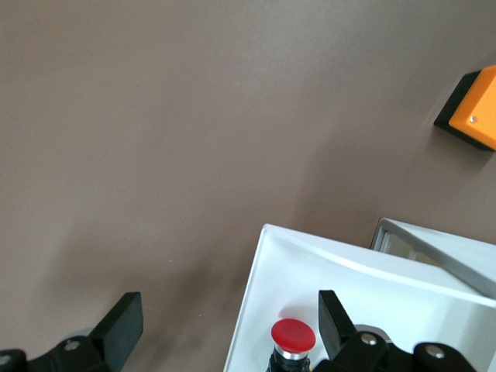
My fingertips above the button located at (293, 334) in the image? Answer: Yes.
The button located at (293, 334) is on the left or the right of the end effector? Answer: The button located at (293, 334)? right.
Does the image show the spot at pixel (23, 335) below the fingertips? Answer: Yes.
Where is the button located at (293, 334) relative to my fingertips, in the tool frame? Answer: Go 4.9 cm right, 7.7 cm down and 8.4 cm forward.
